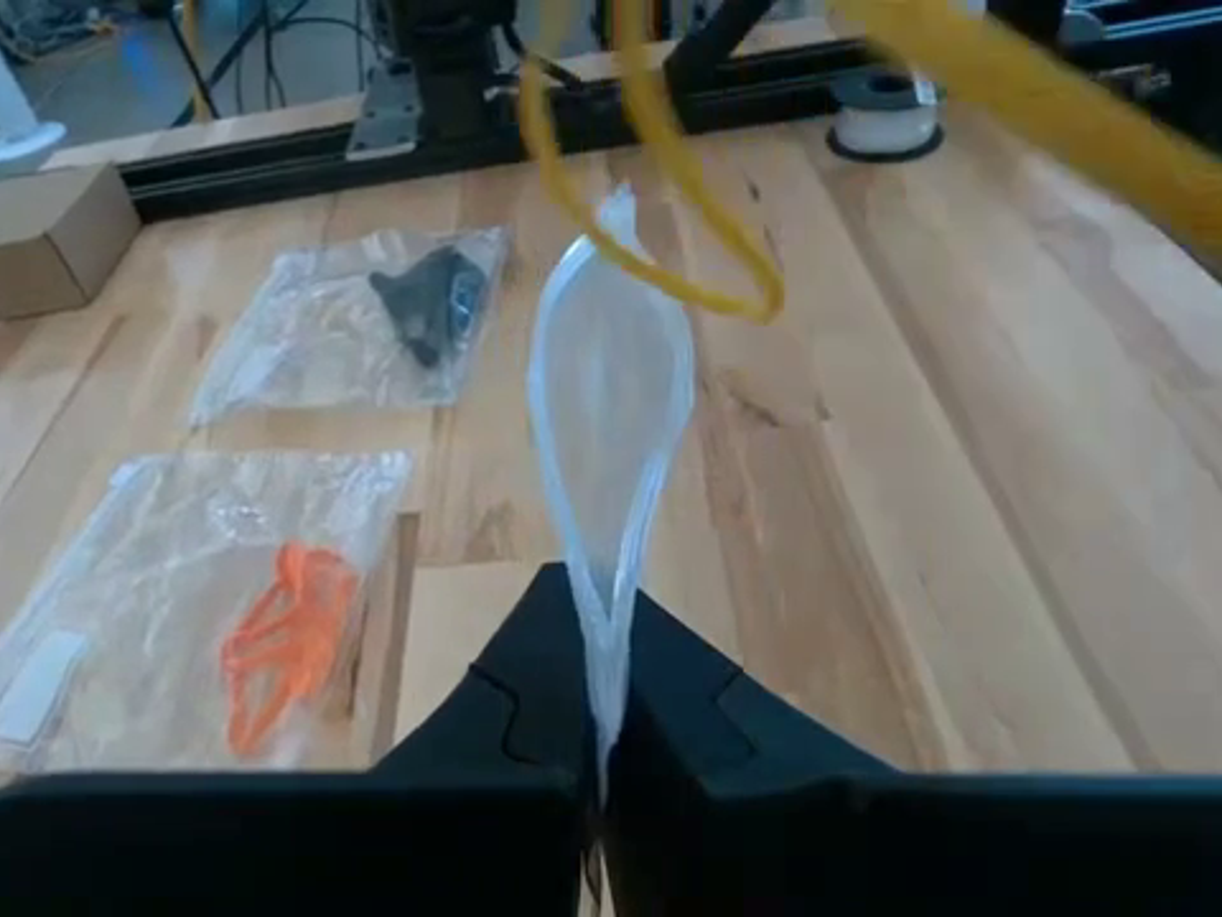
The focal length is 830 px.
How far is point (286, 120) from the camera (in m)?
0.68
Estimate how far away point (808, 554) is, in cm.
30.5
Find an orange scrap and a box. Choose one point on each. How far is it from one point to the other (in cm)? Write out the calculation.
Orange scrap: pixel (286, 635), depth ≈ 31.4 cm
Box: pixel (21, 253), depth ≈ 51.0 cm
Offset in the image plane ≈ 29.4 cm
Depth offset = 51.0 − 31.4 = 19.6 cm
Total distance = √(offset in the image plane² + depth offset²) = √(29.4² + 19.6²) = 35.3 cm
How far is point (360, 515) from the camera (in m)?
0.35
